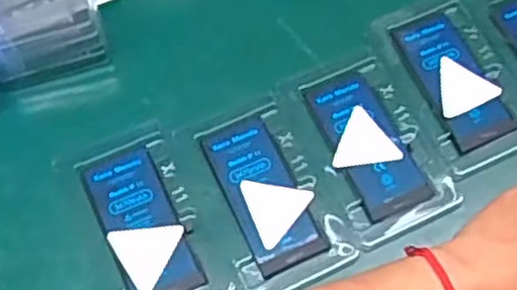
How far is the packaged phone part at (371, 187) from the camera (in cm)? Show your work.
Opposite edges: (320, 73), (418, 240)
True size ≈ 12.6 cm
Size in pixels = √((418 − 320)² + (240 − 73)²) = 194 px
Focal length ≈ 740 px
Depth = focal length × true size / size in pixels = 740 × 12.6 / 194 = 48.1 cm
